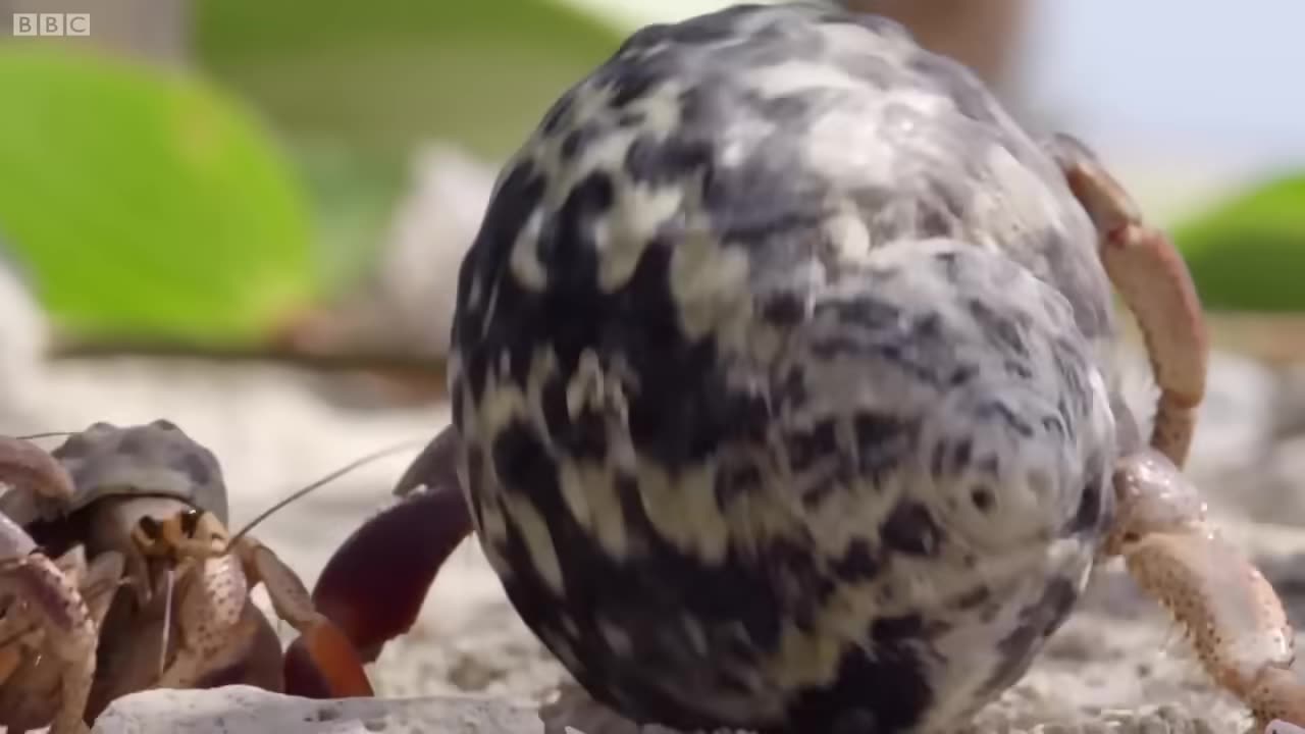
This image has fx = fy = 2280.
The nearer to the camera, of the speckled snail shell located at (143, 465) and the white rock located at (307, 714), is the white rock.
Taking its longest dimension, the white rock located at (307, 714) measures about 24mm.
